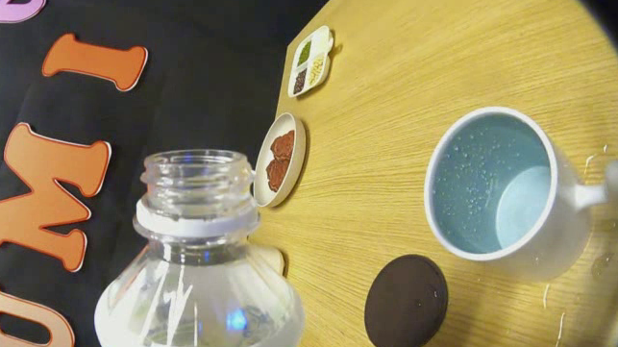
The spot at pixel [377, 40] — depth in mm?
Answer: 428 mm
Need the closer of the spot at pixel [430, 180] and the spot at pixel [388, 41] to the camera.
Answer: the spot at pixel [430, 180]
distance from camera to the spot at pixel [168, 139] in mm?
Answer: 673 mm
